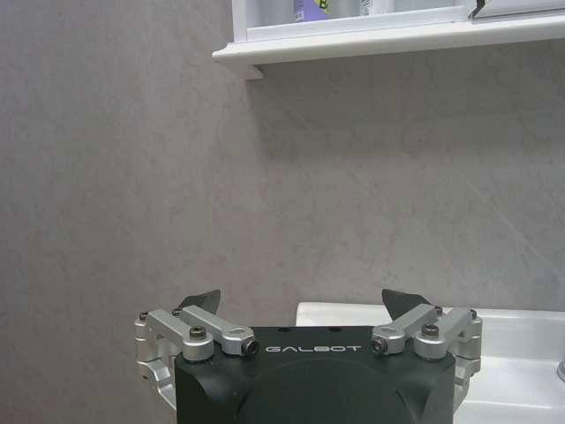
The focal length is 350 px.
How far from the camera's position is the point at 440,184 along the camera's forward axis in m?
0.506

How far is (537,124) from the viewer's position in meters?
0.465

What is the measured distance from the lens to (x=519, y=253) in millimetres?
501

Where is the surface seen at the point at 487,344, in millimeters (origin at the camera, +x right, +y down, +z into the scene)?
(307, 190, 512)

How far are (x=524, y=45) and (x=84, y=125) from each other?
0.668 meters

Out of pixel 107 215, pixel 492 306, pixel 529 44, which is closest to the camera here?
pixel 529 44

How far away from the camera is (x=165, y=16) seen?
517mm

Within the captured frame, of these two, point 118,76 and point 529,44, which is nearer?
point 529,44

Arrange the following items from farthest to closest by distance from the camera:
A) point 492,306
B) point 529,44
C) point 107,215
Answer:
point 107,215 → point 492,306 → point 529,44

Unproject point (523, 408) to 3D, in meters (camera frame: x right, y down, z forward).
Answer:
(0.297, 0.236, 0.422)

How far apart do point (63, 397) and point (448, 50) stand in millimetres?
952

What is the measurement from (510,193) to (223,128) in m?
0.435

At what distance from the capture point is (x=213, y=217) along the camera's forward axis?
1.907 ft

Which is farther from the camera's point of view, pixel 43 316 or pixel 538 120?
pixel 43 316

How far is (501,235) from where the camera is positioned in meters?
0.501

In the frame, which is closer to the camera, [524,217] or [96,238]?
[524,217]

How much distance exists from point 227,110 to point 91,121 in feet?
0.769

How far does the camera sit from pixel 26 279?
66.3cm

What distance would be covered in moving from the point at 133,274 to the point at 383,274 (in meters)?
0.438

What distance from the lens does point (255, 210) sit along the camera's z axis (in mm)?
567

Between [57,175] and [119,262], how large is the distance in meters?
0.186

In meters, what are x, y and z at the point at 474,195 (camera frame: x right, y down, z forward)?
(0.279, -0.031, 0.499)

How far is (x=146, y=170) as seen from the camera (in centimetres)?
57.8
